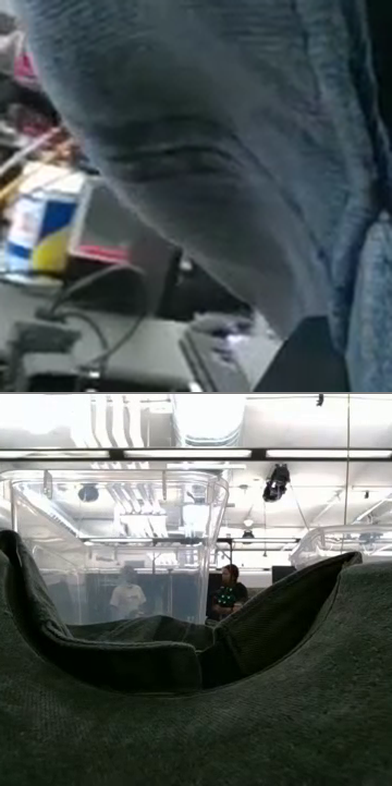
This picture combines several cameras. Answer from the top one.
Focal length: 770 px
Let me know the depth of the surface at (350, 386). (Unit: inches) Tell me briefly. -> Depth: 3.3 inches.
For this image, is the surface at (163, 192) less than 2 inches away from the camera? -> No.
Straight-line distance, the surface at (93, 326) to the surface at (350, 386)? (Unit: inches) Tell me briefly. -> Approximately 45.2 inches.
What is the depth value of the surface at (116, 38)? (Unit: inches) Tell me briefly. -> About 4.4 inches from the camera.
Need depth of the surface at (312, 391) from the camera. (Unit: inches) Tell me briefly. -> It's roughly 3.2 inches from the lens.
